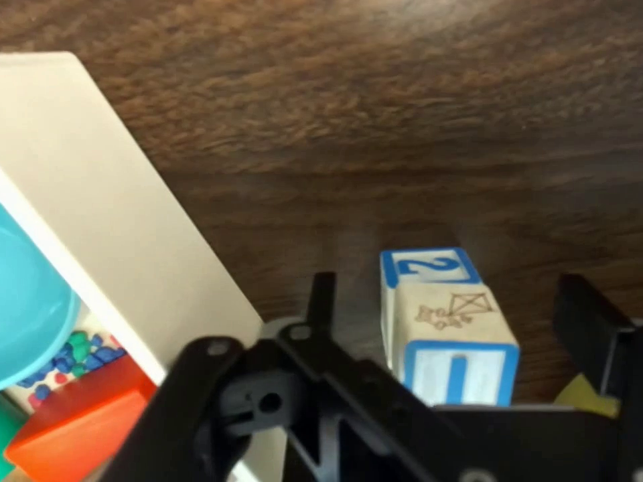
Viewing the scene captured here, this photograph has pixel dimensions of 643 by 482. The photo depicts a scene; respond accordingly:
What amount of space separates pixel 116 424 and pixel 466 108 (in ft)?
0.499

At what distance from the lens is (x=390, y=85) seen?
0.505 ft

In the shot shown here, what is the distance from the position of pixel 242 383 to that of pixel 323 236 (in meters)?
0.073

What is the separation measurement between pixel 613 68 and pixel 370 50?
77 mm

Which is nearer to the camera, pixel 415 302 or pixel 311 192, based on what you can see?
pixel 415 302

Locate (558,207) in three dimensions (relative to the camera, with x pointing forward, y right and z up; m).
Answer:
(0.168, 0.083, 0.012)

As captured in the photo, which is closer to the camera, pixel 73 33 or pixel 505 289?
pixel 73 33

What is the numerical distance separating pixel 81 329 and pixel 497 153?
16.1 centimetres

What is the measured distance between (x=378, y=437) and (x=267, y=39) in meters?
0.119

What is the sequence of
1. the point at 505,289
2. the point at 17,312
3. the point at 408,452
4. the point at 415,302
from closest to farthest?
the point at 408,452 → the point at 415,302 → the point at 17,312 → the point at 505,289

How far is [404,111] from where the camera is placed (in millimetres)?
157

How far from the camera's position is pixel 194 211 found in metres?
0.171

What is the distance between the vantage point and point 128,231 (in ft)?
0.440

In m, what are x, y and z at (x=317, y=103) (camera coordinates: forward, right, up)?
(0.156, -0.001, 0.044)

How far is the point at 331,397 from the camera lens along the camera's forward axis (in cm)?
9.2

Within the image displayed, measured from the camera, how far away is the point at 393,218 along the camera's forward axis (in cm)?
17.1

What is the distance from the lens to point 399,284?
0.476ft

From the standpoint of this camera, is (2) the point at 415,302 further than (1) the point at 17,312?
No

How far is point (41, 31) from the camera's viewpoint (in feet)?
0.495

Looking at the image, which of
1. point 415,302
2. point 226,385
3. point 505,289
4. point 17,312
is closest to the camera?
point 226,385

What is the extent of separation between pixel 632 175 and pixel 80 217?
0.170 m

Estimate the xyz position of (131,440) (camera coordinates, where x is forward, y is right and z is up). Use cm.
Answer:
(8.7, -3.3, -3.4)

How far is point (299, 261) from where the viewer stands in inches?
7.00
